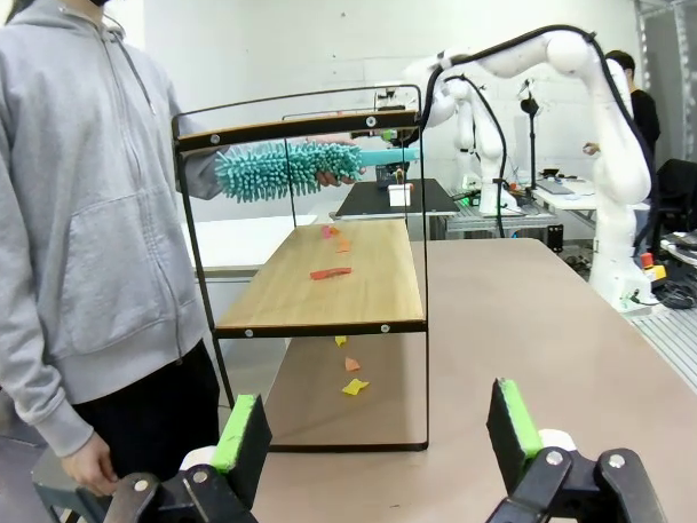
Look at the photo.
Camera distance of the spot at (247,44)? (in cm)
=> About 332.9 centimetres
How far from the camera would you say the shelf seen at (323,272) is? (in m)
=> About 0.489 metres
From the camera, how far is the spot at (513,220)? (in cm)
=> About 199.8 centimetres
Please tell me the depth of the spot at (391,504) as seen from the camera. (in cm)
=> About 34.2 centimetres
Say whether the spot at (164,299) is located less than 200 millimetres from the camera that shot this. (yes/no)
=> No
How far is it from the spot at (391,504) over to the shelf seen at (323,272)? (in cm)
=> About 26.8 centimetres
